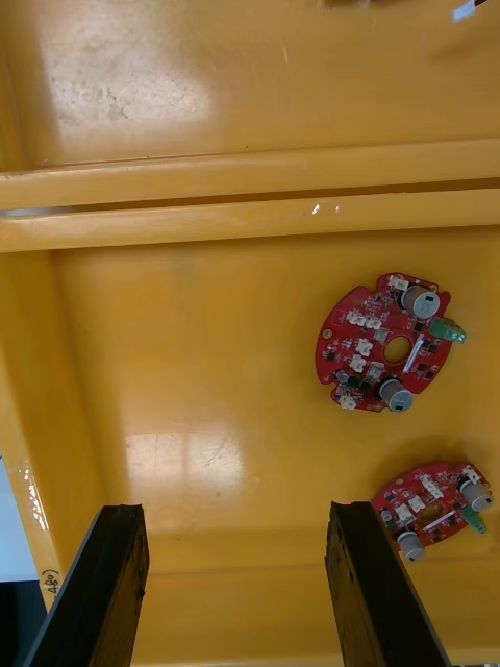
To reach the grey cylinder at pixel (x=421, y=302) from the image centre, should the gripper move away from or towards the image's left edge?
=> away from
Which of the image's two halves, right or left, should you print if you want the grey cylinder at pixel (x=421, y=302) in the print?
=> right
